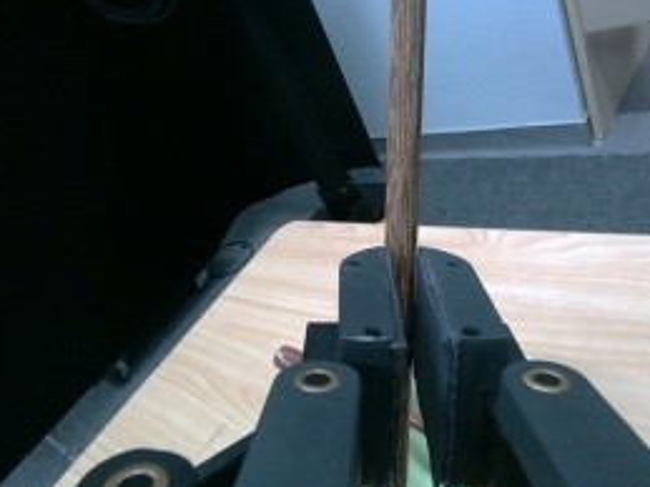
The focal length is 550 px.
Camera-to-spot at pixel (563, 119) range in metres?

I'd say 1.5 m.

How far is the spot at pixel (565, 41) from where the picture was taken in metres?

About 1.4 m.

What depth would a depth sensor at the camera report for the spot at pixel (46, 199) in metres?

Close to 1.3 m.

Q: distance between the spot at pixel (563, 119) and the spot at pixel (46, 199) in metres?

About 1.4 m, straight-line.

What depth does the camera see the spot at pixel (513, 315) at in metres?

0.4 m or so.

